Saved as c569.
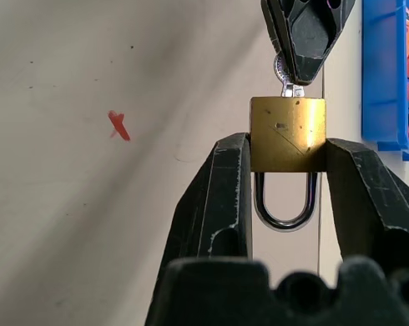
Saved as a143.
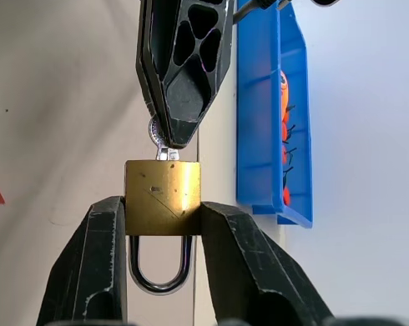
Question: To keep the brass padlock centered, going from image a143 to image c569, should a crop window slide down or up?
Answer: up

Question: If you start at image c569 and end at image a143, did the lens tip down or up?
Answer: up

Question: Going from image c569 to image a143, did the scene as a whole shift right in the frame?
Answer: no

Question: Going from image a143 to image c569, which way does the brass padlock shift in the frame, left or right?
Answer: right

